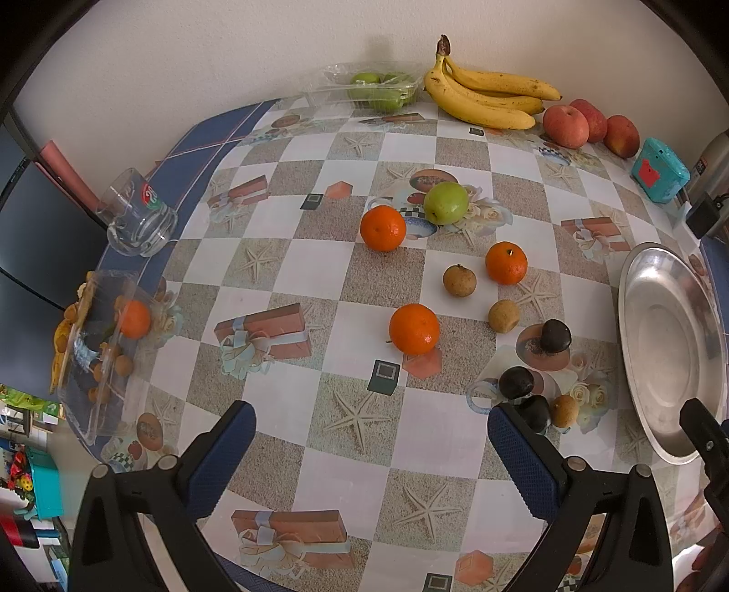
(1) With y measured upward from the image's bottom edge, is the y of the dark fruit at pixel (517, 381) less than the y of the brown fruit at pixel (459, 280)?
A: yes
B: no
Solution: A
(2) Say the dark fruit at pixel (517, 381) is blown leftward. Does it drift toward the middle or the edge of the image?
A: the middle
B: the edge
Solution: A
